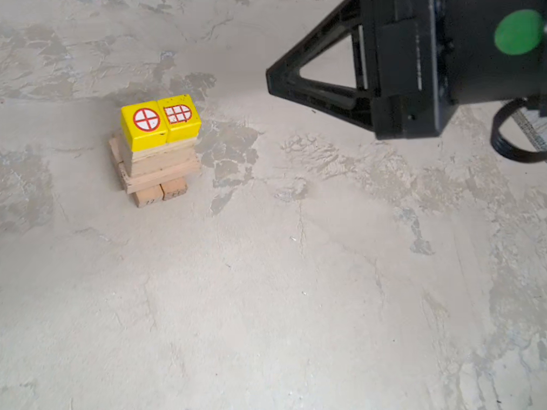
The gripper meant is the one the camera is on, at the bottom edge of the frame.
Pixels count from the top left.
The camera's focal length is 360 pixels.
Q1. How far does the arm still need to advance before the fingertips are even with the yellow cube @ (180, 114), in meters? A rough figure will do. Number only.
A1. 0.23

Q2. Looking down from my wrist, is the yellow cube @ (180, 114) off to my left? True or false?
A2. true

